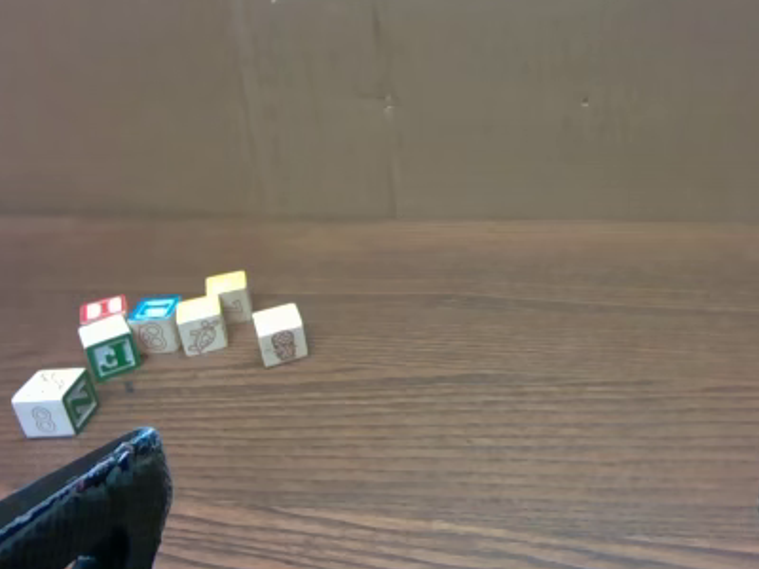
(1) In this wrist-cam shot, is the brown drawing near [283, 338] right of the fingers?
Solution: no
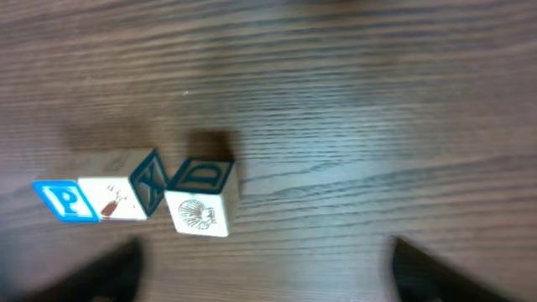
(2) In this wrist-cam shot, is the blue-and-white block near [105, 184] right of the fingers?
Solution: no
